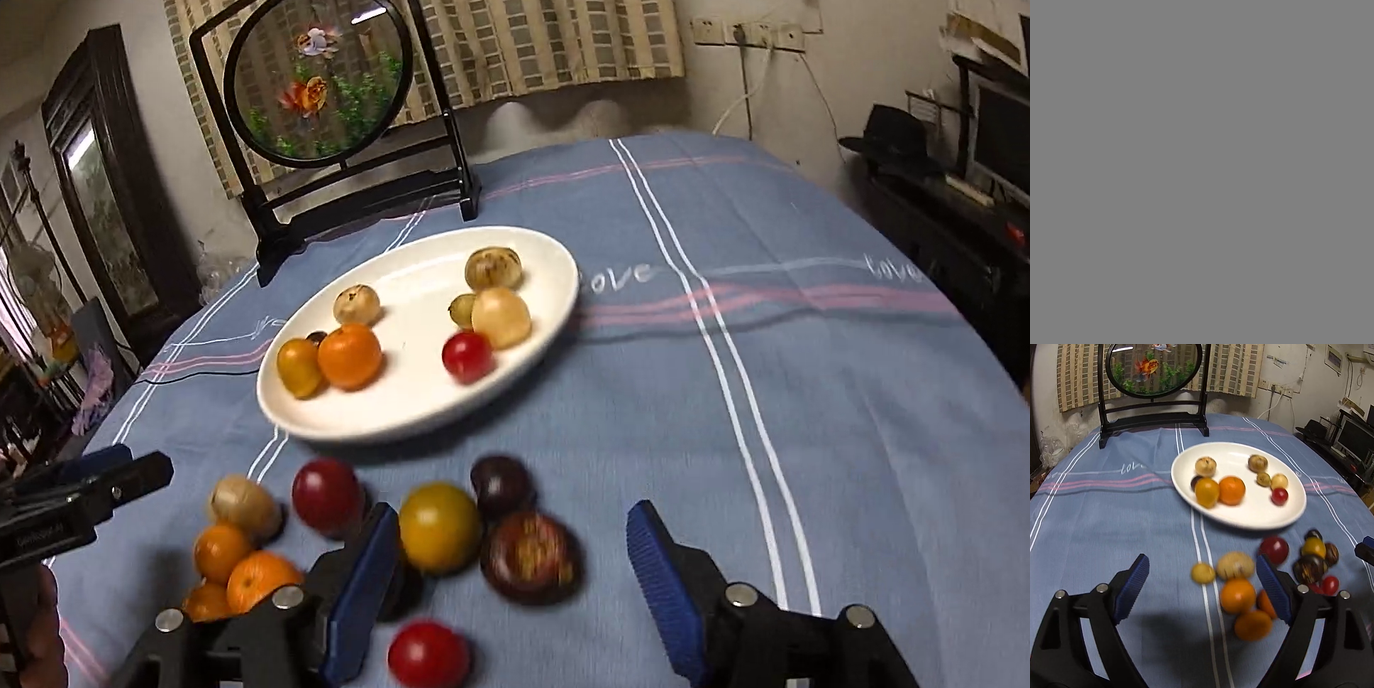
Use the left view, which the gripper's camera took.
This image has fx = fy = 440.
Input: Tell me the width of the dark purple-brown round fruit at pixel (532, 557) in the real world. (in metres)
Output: That'd be about 0.035 m.
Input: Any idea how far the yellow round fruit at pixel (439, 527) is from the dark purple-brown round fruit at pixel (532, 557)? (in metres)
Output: Best guess: 0.039 m.
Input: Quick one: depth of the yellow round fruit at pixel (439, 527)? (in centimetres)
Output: It's roughly 17.1 cm from the lens.
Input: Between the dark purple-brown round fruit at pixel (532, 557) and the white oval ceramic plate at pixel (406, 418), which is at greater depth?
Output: The more distant is the white oval ceramic plate.
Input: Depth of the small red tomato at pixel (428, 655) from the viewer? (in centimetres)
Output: Its depth is about 13.6 cm.
